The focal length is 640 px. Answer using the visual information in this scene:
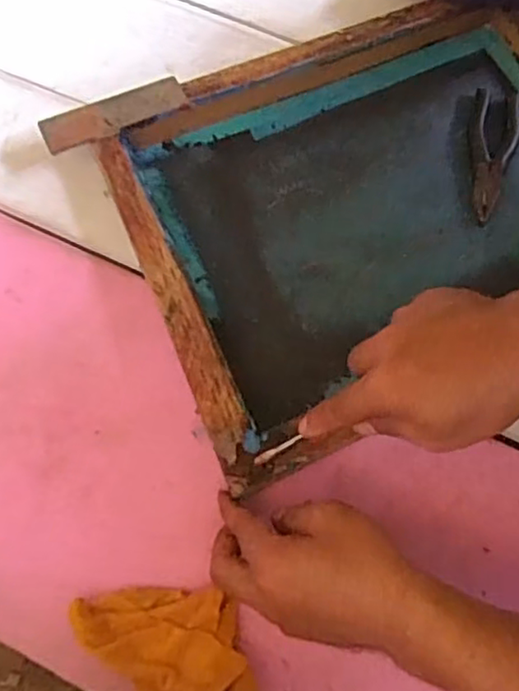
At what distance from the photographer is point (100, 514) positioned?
505 mm

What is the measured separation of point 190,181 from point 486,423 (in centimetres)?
35.0

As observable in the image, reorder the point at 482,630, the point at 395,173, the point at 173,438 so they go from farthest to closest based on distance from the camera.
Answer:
the point at 395,173, the point at 173,438, the point at 482,630

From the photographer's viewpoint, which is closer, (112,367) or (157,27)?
(112,367)

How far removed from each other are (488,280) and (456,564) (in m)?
0.23

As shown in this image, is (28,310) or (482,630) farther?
(28,310)

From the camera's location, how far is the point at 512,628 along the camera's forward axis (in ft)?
1.18

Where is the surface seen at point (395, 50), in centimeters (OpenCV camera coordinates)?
(13.2, -29.0, 58.3)

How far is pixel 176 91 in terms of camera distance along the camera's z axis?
0.56 metres

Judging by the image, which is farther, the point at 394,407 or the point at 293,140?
the point at 293,140

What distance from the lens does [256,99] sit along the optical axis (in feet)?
1.89

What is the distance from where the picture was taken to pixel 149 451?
1.680 feet

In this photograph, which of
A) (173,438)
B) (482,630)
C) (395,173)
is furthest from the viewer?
(395,173)

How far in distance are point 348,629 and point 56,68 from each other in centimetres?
54.7

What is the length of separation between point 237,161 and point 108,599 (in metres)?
0.37

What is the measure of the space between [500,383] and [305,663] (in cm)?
24.7

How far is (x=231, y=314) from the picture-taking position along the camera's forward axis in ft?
1.78

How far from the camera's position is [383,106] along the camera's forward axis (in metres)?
0.59

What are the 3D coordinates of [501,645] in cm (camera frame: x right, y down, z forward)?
(13.1, 15.9, 35.3)

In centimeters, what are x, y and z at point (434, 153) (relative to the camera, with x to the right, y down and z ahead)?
(16.6, -18.2, 57.1)

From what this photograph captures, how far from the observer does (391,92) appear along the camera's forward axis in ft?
1.93

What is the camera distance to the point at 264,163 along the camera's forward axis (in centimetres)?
57.9

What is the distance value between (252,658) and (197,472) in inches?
5.04
